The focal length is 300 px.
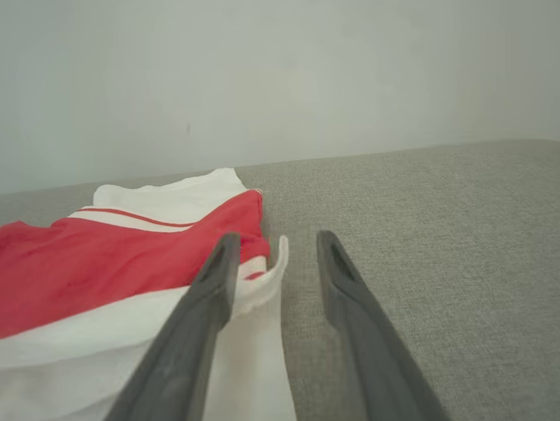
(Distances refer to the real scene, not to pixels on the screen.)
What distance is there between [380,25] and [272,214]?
311 mm

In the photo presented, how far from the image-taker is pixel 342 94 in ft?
1.38

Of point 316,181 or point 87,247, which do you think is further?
point 316,181

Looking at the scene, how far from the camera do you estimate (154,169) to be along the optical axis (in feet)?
1.57

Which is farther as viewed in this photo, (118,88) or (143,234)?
(118,88)

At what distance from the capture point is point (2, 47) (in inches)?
15.48

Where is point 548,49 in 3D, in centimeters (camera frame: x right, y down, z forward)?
(35.9, -21.7, 38.3)

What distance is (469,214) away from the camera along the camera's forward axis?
199mm

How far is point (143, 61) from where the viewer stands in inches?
15.95

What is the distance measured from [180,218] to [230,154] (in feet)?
0.81

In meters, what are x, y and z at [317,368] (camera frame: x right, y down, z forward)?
(0.016, 0.067, 0.121)

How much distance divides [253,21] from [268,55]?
0.134ft

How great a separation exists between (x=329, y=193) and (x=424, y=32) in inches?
11.43

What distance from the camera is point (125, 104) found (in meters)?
0.43

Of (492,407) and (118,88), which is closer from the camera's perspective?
(492,407)

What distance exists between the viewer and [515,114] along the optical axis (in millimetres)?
427

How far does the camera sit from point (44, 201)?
0.998ft

